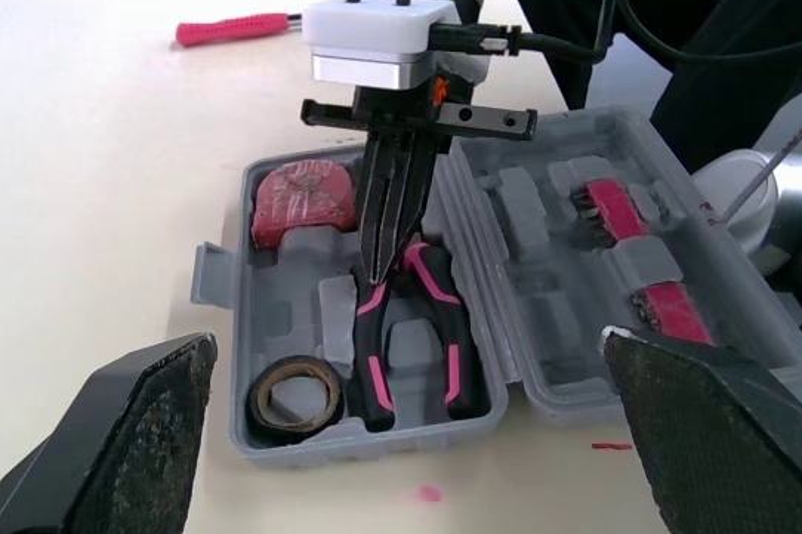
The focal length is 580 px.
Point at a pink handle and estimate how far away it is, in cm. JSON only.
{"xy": [258, 25], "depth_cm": 49.8}
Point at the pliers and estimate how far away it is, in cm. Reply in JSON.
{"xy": [425, 262], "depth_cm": 28.6}
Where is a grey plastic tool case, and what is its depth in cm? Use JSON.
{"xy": [540, 289], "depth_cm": 28.7}
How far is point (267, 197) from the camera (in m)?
0.330
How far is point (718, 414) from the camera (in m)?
0.071
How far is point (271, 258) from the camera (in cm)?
31.9
